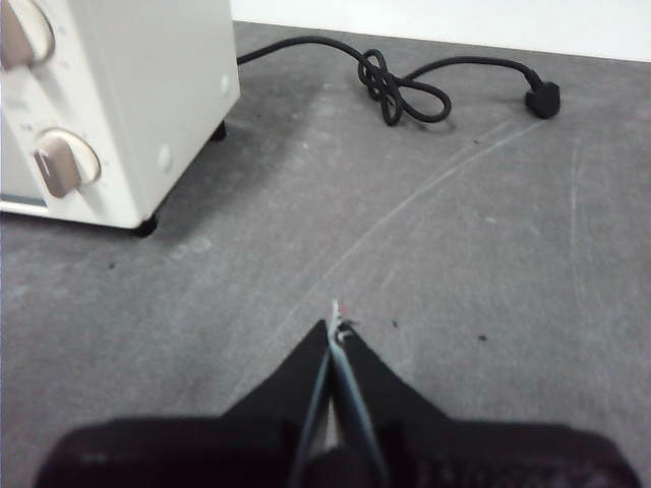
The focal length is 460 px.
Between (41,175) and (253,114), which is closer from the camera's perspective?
(41,175)

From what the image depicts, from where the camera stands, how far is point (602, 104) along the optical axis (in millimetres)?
524

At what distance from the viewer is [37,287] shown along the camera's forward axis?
29.5cm

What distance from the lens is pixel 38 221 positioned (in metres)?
0.34

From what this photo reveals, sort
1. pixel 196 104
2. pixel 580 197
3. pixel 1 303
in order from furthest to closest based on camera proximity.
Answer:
pixel 580 197
pixel 196 104
pixel 1 303

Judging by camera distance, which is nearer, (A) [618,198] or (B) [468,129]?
(A) [618,198]

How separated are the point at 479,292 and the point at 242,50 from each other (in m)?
0.48

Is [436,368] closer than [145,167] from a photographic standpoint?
Yes

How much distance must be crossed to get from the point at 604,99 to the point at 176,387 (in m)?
0.55

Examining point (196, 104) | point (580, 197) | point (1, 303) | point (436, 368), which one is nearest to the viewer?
point (436, 368)

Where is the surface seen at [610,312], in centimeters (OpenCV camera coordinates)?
(17.8, 4.5, 29.6)

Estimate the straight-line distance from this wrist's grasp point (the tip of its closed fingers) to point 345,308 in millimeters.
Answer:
159

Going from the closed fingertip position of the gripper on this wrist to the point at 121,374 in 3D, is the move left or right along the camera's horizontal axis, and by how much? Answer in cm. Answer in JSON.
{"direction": "left", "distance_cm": 11.5}

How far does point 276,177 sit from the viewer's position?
1.302ft

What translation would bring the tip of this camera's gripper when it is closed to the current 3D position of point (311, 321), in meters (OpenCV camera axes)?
(-0.013, 0.023, 0.149)

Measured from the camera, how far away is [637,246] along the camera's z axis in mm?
343

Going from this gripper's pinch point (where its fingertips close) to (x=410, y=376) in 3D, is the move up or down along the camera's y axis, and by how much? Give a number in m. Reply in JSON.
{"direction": "down", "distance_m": 0.049}

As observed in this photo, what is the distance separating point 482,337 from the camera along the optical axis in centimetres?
27.8

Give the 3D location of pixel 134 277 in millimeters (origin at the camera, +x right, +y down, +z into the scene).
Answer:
(-132, 23, 305)

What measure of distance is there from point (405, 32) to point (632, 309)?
51.3 centimetres

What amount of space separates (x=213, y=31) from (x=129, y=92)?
12.7 centimetres

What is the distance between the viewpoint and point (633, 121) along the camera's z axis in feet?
1.62

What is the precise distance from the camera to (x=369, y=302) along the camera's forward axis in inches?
11.66

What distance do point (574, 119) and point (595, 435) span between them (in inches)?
20.32

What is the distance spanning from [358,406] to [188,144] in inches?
11.99

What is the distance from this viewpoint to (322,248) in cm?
33.2

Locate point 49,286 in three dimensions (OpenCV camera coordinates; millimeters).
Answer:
(-183, 28, 297)
